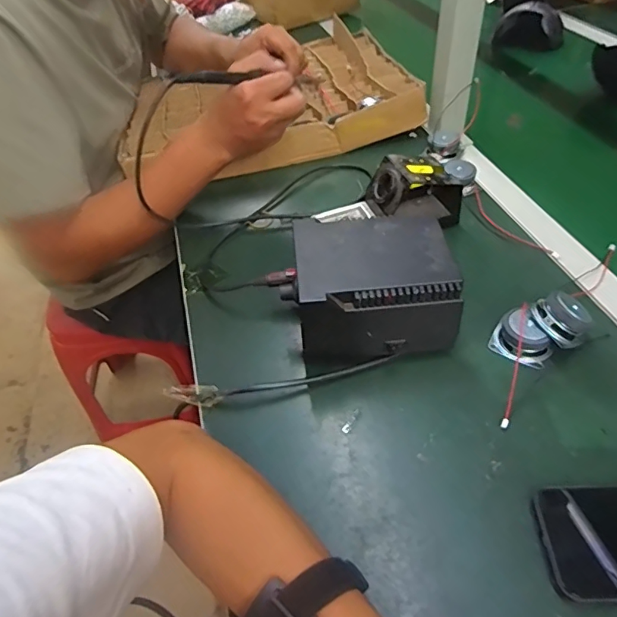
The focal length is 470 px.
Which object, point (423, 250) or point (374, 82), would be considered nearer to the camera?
point (423, 250)

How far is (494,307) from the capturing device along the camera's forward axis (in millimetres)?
479

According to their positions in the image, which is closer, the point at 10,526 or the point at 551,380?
the point at 10,526

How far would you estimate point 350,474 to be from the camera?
14.93 inches

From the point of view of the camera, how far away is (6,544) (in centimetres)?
20.9

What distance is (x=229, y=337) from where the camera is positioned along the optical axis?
0.485m

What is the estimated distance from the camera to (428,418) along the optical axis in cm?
40.3

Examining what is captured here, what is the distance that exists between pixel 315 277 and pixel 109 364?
1.184 m

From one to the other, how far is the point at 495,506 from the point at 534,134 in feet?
2.582

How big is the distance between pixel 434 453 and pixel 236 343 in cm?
21.6

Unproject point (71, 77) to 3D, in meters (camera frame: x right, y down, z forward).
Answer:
(-0.277, -0.269, 0.551)

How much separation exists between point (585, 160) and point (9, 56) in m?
0.893

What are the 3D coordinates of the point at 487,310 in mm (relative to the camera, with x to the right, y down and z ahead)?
(181, 2, 478)

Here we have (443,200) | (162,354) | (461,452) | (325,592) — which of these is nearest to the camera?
(325,592)

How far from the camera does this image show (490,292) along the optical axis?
0.496m

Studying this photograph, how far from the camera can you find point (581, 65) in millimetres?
922

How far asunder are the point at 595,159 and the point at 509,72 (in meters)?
0.278

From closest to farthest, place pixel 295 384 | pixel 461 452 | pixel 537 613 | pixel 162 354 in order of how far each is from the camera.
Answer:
1. pixel 537 613
2. pixel 461 452
3. pixel 295 384
4. pixel 162 354

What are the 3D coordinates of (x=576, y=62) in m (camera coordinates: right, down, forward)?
(0.522, -0.479, 0.921)

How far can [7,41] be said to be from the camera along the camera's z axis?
48.3 cm

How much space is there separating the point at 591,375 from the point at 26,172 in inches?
26.48

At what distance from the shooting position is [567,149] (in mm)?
875

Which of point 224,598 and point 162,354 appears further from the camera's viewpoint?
point 162,354
